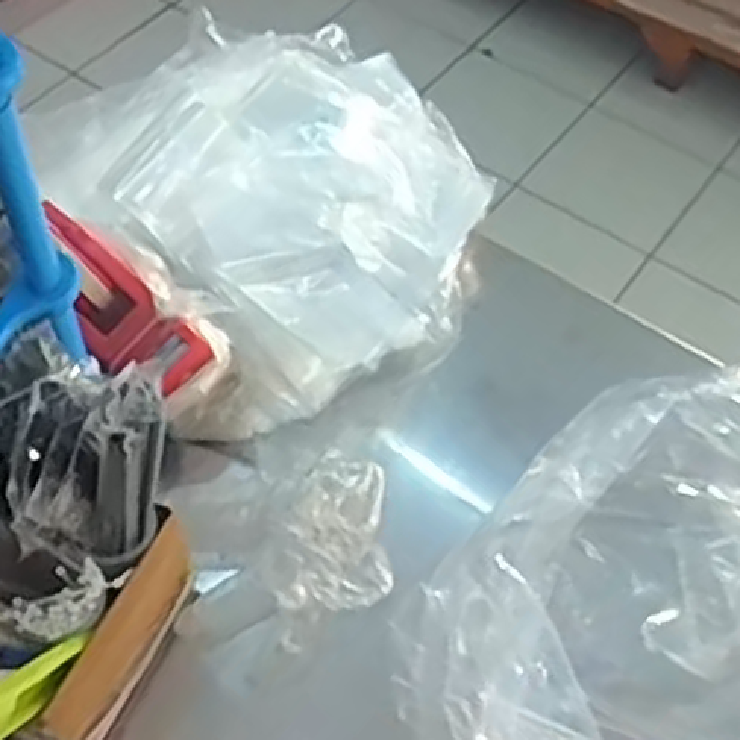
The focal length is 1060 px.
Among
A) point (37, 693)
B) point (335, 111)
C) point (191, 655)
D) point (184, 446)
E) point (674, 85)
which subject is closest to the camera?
point (37, 693)

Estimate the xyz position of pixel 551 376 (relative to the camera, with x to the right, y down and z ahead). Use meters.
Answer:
(0.142, 0.005, 0.829)

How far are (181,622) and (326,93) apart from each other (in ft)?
1.37

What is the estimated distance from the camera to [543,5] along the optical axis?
231.9 cm

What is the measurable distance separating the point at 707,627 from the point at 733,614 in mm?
20

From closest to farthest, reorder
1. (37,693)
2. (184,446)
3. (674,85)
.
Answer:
(37,693)
(184,446)
(674,85)

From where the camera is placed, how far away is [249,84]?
2.806 ft

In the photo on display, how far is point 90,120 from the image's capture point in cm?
87.3

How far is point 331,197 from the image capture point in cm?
77.8

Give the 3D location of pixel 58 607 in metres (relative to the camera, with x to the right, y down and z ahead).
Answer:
(-0.161, 0.122, 0.553)

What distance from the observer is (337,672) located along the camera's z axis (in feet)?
2.08

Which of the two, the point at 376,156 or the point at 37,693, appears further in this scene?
the point at 376,156

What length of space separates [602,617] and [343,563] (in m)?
0.16

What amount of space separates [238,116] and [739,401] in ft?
1.45

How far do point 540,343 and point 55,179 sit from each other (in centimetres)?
39.6

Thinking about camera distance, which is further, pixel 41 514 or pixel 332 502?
pixel 332 502

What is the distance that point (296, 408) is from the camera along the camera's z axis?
28.63 inches

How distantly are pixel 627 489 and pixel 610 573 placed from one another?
60mm

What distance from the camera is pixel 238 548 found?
0.67 metres

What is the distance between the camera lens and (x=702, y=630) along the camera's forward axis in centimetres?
63.0

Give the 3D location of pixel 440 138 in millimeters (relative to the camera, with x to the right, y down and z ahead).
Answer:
(56, -183, 839)

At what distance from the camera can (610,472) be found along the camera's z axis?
708 mm

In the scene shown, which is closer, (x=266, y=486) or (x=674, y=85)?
(x=266, y=486)
